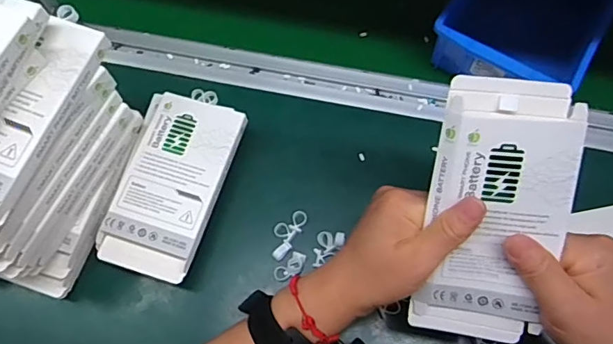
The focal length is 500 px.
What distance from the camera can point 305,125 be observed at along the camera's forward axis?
1.594 ft

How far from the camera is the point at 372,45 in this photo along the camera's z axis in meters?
0.532

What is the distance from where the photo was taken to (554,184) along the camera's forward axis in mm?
299

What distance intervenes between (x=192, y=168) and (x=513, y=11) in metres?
0.453

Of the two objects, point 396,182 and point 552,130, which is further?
point 396,182

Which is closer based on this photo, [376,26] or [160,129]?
[160,129]

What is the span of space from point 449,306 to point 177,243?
213 mm

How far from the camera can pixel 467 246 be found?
319 millimetres

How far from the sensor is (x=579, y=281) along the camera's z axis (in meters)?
0.299

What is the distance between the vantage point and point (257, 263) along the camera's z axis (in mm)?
428

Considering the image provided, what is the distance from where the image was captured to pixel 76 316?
42.4cm

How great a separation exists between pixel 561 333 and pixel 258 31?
0.433 m

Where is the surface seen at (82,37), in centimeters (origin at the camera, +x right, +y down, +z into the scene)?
(-15.5, -9.4, 35.1)

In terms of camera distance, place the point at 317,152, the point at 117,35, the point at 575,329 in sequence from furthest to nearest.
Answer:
the point at 117,35 > the point at 317,152 > the point at 575,329

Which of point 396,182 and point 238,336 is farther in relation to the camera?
point 396,182

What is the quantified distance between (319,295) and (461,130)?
13.8cm

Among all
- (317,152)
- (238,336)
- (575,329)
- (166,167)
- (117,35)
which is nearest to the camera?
(575,329)

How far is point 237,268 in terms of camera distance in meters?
0.429

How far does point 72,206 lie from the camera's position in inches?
15.43

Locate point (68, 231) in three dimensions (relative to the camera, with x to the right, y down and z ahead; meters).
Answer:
(-0.191, 0.048, 0.403)

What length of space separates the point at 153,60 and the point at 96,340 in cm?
27.2

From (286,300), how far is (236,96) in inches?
9.09

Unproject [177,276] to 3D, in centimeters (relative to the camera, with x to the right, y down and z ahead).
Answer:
(-10.3, 8.4, 39.8)
